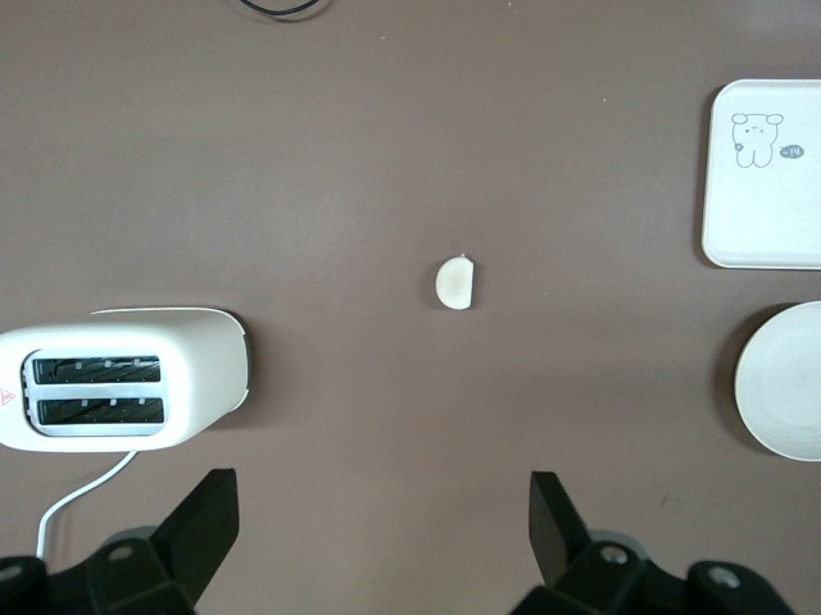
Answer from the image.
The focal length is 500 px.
The bun near [456, 283]: how wide? No need to be exact. Write numbers in words. five centimetres
When you look at this photo, can you tell me which of the two, the round cream plate near [785, 379] or the cream toaster near [122, 377], is positioned farther away from the camera that took it? the round cream plate
